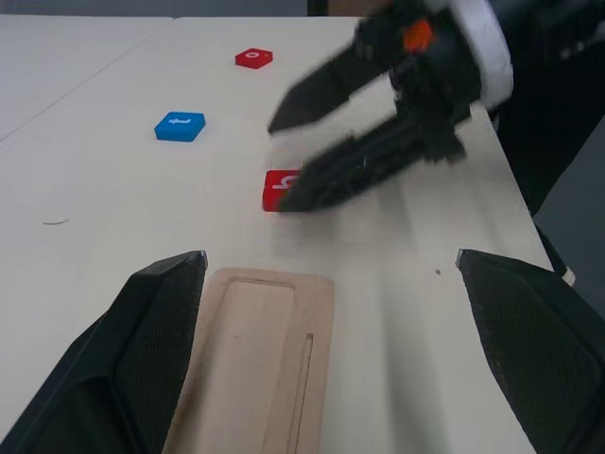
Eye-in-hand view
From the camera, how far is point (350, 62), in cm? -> 21.0 cm.
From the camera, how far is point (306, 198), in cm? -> It's about 17.0 cm away.
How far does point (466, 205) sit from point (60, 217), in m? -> About 0.251 m, straight-line.
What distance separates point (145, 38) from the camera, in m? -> It's about 0.501 m away.
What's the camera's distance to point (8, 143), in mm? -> About 298 mm from the camera.
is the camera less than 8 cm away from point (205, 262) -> No.
